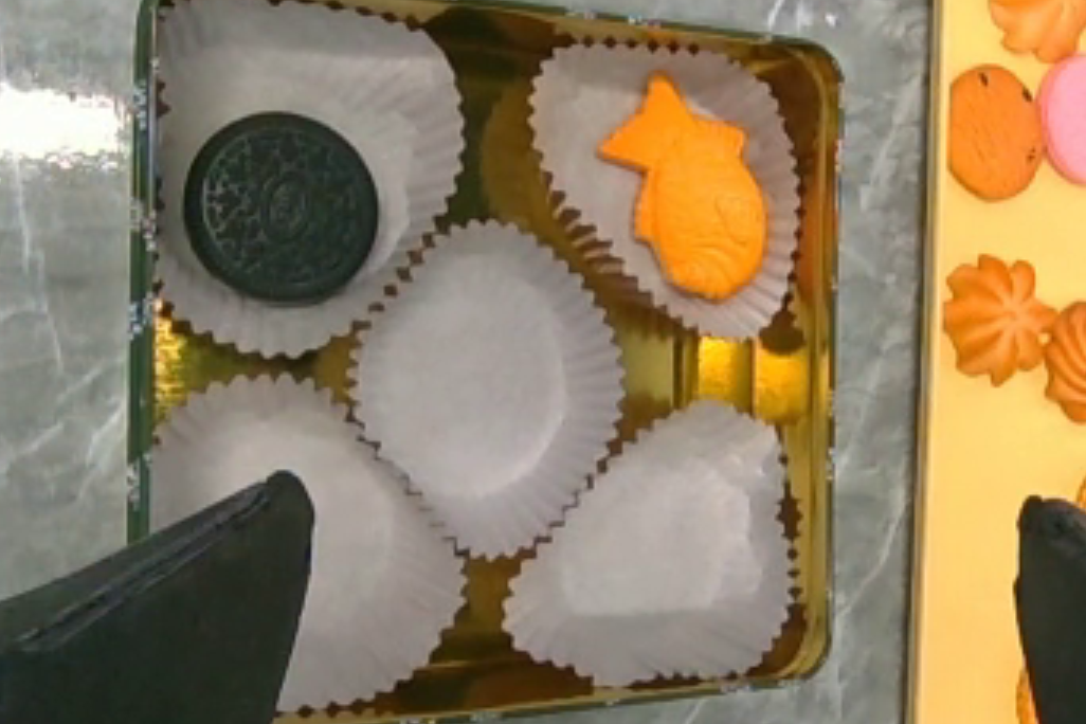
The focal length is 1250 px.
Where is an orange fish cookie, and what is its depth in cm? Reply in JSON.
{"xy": [700, 211], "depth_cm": 34.5}
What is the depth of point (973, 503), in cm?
41.3
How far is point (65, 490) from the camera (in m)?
0.298
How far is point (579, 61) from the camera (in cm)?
33.4
